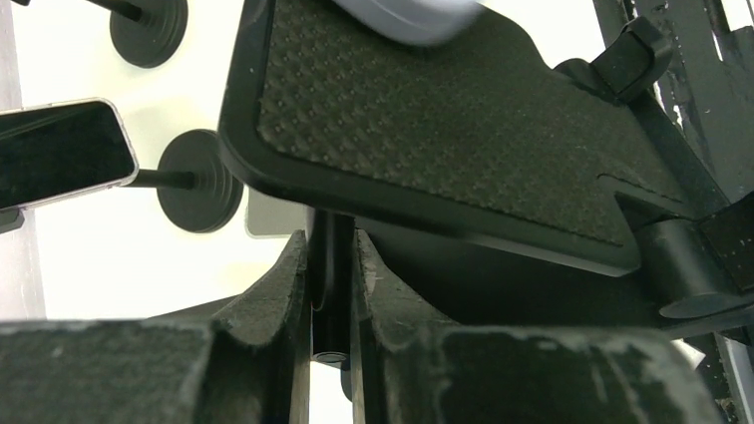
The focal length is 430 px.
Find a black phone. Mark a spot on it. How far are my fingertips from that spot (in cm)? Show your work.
Where the fingertips would meet: at (332, 239), depth: about 14.9 cm
Black phone: at (6, 160), depth: about 29.8 cm
Ahead = object depth - fingertip depth = 29.8 - 14.9 = 14.9 cm
Right of the fingertips: about -23.0 cm
Down from the fingertips: about -3.7 cm
Distance = sqrt(ahead^2 + right^2 + down^2) = sqrt(14.9^2 + (-23.0)^2 + (-3.7)^2) = 27.7 cm
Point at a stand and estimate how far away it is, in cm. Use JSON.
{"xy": [199, 192], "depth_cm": 45.4}
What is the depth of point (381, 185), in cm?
9.5
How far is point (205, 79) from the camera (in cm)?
47.4
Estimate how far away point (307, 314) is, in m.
0.096
